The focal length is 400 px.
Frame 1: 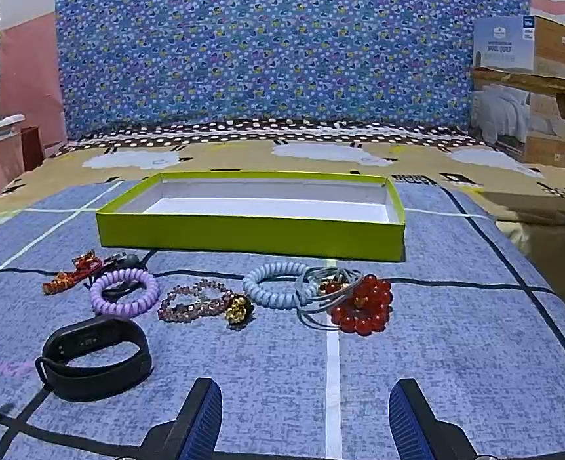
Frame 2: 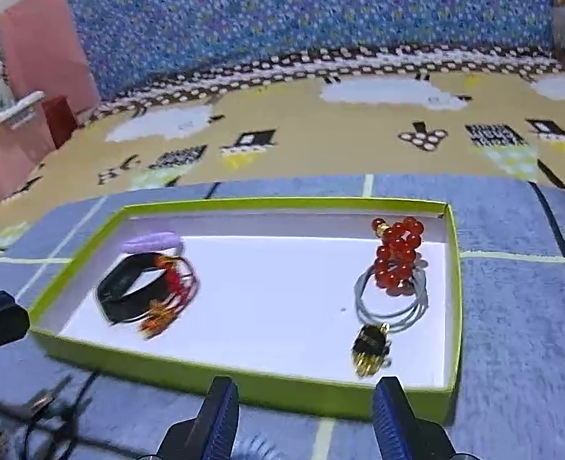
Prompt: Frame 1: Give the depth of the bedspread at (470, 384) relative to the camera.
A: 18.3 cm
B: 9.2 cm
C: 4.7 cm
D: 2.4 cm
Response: A

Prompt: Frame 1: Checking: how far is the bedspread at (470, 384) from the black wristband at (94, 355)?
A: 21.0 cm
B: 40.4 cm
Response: A

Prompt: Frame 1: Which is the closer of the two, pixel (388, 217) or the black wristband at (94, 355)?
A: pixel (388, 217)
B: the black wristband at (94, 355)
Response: B

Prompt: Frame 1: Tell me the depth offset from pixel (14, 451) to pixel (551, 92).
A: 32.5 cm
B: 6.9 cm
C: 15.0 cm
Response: A

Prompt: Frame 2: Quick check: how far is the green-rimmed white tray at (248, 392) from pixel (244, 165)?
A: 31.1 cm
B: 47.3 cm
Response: B

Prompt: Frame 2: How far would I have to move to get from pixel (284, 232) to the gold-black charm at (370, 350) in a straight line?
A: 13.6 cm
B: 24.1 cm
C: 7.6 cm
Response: A

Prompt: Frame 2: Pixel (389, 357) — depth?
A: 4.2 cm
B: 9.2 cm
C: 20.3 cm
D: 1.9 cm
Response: C

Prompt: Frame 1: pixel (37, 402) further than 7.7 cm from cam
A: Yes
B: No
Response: A

